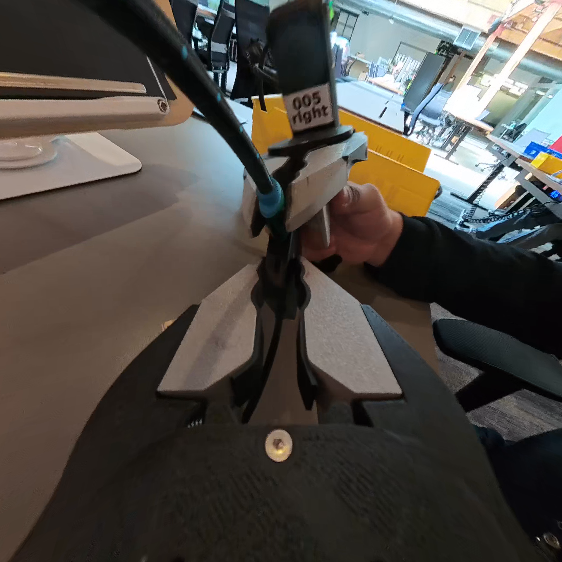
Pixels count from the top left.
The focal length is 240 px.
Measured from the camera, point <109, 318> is 17 centimeters away.
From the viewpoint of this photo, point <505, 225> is 218 centimeters away.
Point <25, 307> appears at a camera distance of 16 centimeters.
